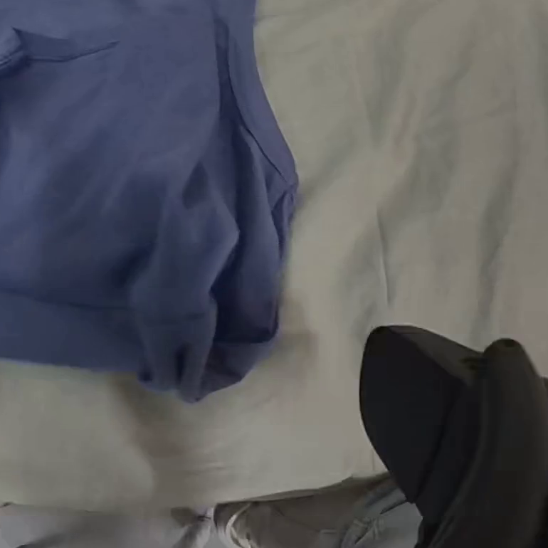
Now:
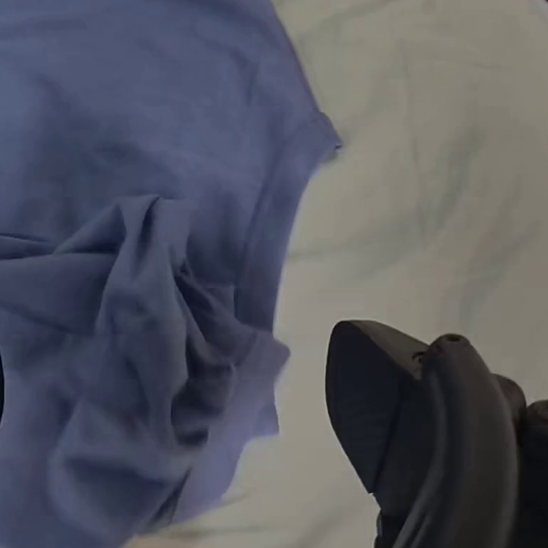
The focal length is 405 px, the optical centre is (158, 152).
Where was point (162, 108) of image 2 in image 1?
out of view
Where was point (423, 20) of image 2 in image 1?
out of view
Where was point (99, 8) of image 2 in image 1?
out of view
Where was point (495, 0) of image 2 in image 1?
out of view
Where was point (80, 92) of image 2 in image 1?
out of view
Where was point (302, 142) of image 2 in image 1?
out of view
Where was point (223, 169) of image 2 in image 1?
out of view
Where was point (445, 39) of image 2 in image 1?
out of view
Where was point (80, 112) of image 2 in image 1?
out of view
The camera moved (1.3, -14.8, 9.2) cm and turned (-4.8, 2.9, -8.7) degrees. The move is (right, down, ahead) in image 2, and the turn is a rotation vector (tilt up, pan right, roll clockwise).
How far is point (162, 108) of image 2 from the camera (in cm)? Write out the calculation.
In image 1: out of view, so can't triangulate
Estimated depth ~ 20.9 cm
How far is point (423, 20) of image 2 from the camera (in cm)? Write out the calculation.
In image 1: out of view, so can't triangulate
Estimated depth ~ 23.9 cm
